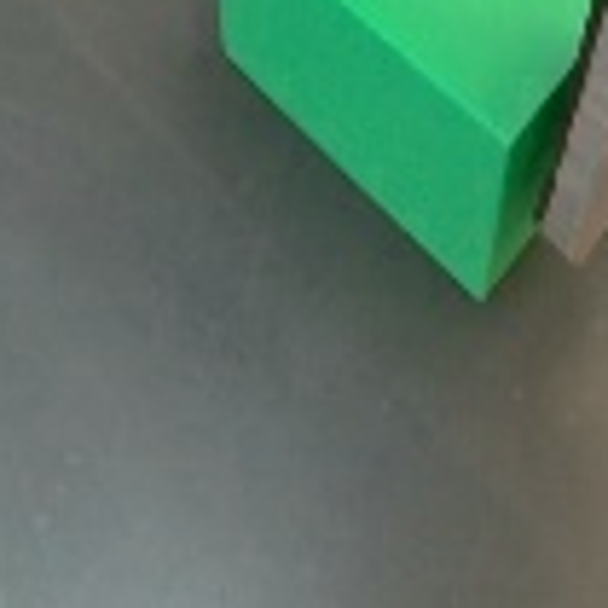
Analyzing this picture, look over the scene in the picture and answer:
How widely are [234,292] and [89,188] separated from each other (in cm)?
3.1

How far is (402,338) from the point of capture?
14.3 centimetres

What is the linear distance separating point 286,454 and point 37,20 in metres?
0.085

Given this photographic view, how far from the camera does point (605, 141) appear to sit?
0.121 m

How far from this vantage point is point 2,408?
14.0cm

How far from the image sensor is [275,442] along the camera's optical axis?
136mm

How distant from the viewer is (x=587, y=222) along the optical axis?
12.8cm

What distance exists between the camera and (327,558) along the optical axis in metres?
0.129

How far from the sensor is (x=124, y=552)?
130 millimetres

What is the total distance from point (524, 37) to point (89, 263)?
74 mm

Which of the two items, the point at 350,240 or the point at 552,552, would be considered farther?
the point at 350,240

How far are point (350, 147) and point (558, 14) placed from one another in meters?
0.038

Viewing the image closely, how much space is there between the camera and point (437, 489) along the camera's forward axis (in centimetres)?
13.3

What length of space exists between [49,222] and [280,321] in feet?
0.138

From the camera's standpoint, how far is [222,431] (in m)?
0.137

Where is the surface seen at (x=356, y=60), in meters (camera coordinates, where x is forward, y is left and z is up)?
(0.137, -0.008, 0.028)

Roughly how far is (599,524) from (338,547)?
37 millimetres

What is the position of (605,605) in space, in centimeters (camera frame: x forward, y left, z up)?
(12.5, -4.1, -3.0)

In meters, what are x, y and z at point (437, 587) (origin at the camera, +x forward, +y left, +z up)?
(0.127, -0.018, -0.029)

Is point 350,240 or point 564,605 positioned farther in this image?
point 350,240
